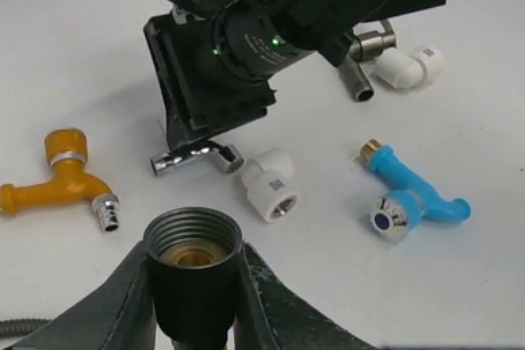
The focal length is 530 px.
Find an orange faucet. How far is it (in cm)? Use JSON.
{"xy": [71, 184], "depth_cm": 45.8}
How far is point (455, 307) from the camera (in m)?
0.428
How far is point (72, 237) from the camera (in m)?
0.453
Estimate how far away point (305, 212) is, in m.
0.477
